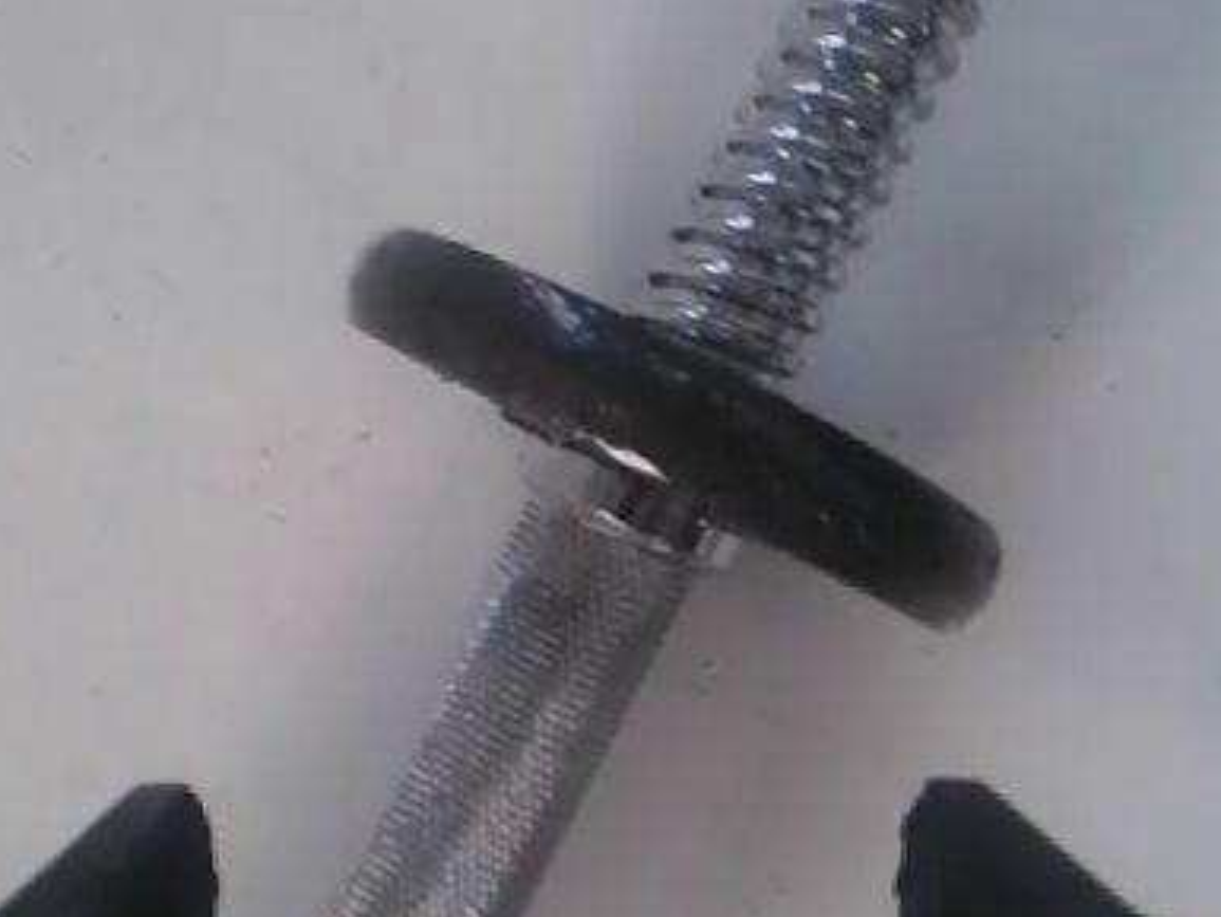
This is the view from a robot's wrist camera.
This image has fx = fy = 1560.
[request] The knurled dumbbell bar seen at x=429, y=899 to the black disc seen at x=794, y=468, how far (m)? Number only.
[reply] 0.073
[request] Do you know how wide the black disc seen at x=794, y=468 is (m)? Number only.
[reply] 0.014
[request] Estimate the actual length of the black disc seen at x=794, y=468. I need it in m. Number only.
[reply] 0.082
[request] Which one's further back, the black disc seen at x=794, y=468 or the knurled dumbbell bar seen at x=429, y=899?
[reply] knurled dumbbell bar
